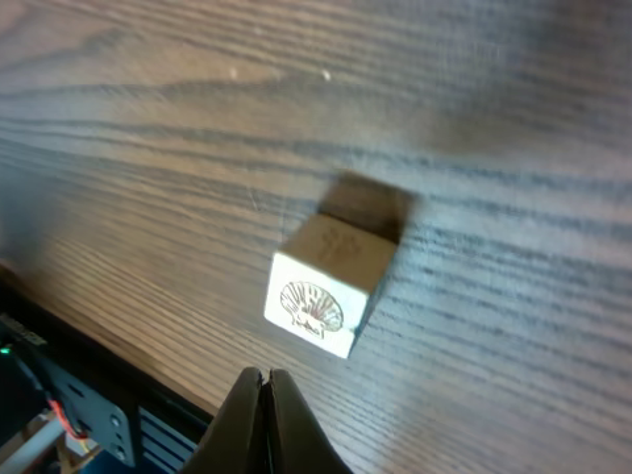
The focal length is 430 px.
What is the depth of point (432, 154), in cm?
12.0
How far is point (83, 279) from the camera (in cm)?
26.0
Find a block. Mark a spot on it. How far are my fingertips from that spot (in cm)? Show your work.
Where the fingertips would meet: at (262, 392), depth ≈ 9.5 cm
Block: at (333, 258), depth ≈ 12.9 cm
Ahead = object depth - fingertip depth = 12.9 - 9.5 = 3.4 cm
Right of the fingertips ≈ 2.1 cm
Down from the fingertips ≈ -2.8 cm
Straight-line distance = √(ahead² + right² + down²) = √(3.4² + 2.1² + (-2.8)²) = 4.9 cm
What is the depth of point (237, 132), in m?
0.15
